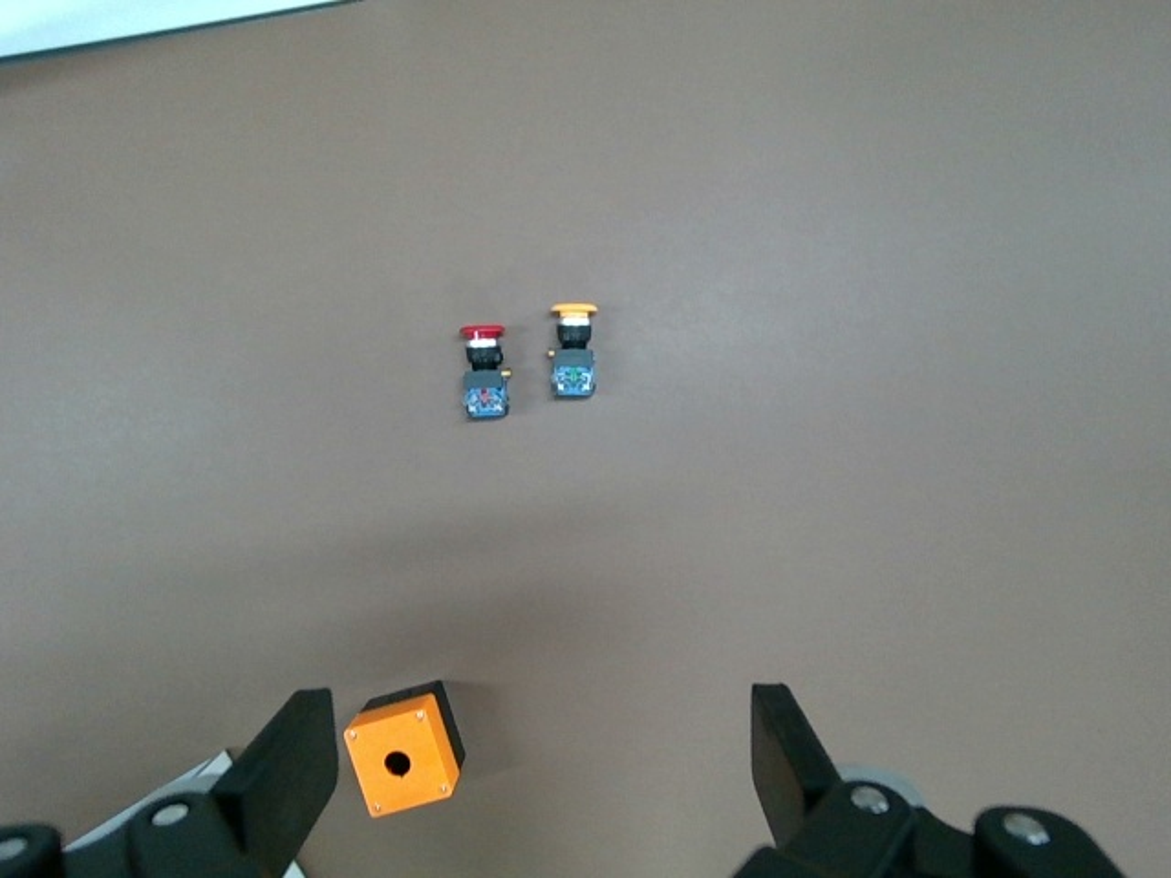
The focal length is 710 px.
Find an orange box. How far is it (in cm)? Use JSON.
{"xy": [405, 745], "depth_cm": 57.8}
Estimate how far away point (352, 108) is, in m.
0.610
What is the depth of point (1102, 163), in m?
0.595
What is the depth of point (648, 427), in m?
0.620
